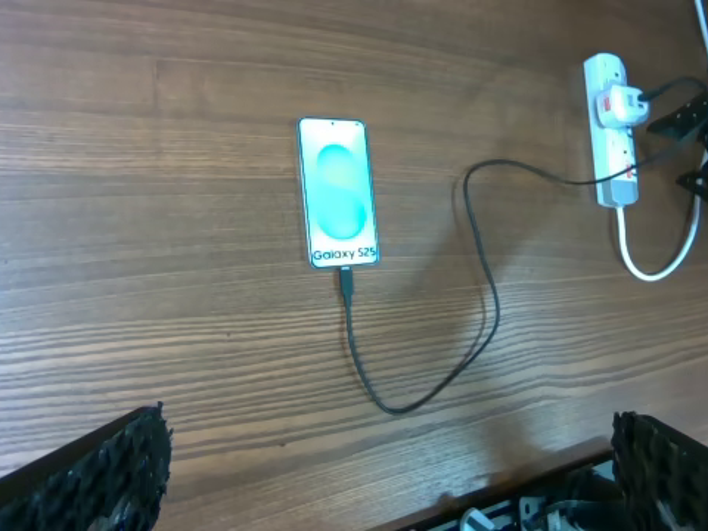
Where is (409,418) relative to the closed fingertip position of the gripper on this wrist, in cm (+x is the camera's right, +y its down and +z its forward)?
(4.9, 12.2, 38.9)

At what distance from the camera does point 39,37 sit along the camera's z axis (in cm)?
39.7

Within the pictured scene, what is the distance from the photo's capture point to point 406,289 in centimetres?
49.6

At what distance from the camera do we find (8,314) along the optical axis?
37.3 centimetres

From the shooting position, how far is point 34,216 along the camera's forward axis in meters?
0.39

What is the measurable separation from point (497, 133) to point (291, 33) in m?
0.26

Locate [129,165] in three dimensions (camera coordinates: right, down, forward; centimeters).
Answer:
(-18.4, -8.2, 41.2)

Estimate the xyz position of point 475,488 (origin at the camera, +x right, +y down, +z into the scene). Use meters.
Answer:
(0.133, 0.243, 0.506)

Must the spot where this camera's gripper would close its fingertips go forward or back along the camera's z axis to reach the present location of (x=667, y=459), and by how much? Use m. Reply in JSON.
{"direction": "back", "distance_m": 0.018}

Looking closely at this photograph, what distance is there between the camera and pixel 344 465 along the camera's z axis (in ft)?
1.49

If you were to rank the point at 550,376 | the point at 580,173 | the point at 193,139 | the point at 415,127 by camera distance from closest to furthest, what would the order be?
the point at 193,139
the point at 415,127
the point at 550,376
the point at 580,173

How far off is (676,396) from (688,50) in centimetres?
55.4

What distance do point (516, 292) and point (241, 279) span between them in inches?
12.35

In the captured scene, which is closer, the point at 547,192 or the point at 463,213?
the point at 463,213

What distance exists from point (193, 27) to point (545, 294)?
46.7 cm

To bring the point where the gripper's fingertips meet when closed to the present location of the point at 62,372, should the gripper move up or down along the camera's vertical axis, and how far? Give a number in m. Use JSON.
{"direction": "down", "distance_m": 0.047}

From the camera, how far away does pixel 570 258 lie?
1.922ft

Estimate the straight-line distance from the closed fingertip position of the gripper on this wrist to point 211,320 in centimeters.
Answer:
35.4

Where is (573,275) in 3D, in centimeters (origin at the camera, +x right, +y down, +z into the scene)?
(28.0, 1.2, 58.6)

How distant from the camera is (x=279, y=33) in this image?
0.47 meters

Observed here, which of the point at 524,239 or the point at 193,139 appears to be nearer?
the point at 193,139

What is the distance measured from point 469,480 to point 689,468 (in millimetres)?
483

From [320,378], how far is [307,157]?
0.688ft

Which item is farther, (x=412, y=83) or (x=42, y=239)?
(x=412, y=83)

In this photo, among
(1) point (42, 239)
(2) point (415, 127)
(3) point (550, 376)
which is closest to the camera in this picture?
(1) point (42, 239)

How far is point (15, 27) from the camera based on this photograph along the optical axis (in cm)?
39.2

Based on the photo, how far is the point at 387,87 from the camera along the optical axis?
510 mm
